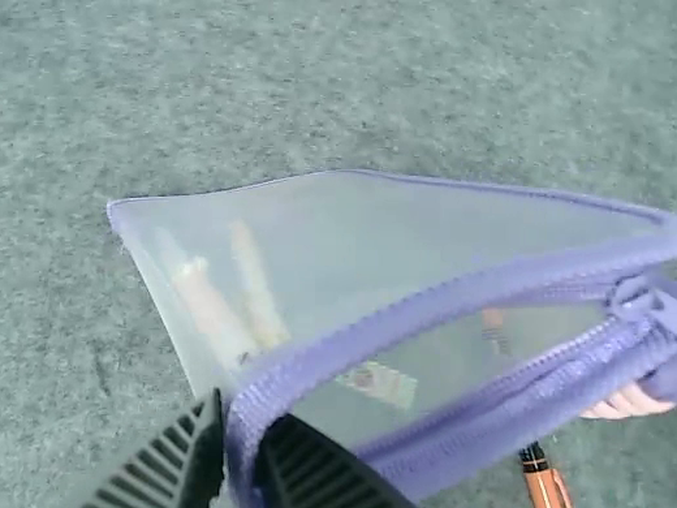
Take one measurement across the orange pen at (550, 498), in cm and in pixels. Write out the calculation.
True size ≈ 1.7 cm
Opposite edges: (534, 504), (566, 494)
Size in pixels = √((566 − 534)² + (504 − 494)²) = 34 px
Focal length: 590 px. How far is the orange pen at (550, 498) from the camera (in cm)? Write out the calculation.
Distance from the camera = focal length × true size / size in pixels = 590 × 1.7 / 34 = 29.5 cm
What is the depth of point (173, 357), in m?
0.287
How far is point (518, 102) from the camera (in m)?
0.339
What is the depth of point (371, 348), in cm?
11.1
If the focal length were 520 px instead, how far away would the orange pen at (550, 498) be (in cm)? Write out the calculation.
Distance from the camera = focal length × true size / size in pixels = 520 × 1.7 / 34 = 26.0 cm
